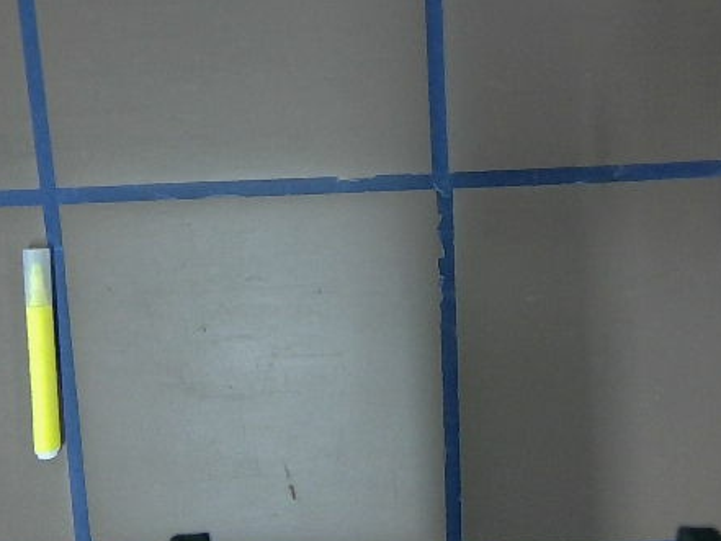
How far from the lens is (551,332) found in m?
0.47

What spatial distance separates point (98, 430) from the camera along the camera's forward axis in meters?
0.49

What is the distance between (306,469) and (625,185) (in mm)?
265

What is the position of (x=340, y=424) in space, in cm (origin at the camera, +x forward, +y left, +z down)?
(47.9, 1.2, 9.7)

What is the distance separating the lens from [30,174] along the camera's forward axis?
1.532 ft

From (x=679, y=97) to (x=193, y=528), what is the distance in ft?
1.32

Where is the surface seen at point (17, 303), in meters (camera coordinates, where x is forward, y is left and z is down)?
(0.478, 0.214, 0.020)

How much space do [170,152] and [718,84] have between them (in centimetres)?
32.8

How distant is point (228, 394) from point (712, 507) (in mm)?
315

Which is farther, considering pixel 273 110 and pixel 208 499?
pixel 208 499

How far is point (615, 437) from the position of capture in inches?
18.61

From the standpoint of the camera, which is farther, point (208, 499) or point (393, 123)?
point (208, 499)

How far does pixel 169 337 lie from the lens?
1.564 feet

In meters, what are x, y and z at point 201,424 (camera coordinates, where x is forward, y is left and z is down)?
(0.483, 0.100, 0.098)

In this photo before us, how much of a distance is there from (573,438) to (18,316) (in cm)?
35.6

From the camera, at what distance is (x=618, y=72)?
1.454 feet

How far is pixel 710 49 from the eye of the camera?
0.44 m

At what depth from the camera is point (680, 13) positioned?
1.434 feet

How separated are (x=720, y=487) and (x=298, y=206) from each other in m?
0.32

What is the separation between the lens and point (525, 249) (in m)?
0.46

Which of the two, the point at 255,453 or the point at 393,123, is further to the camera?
the point at 255,453
